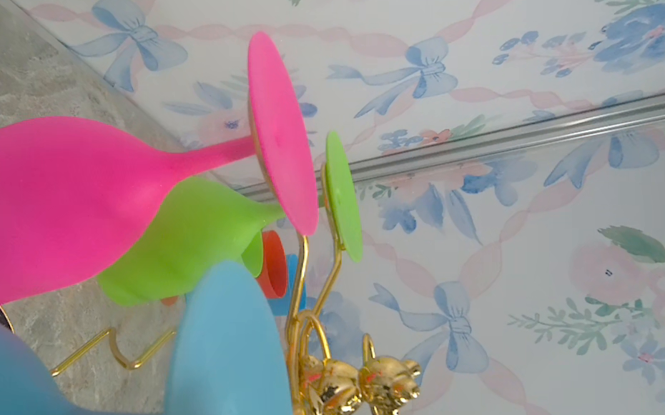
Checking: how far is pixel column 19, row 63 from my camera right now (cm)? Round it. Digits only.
43
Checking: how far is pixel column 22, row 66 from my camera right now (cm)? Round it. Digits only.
43
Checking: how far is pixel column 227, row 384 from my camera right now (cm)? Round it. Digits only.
10
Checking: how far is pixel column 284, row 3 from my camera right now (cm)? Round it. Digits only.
57
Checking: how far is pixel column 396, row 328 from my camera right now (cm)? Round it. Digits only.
92
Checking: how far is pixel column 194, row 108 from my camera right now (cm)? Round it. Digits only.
72
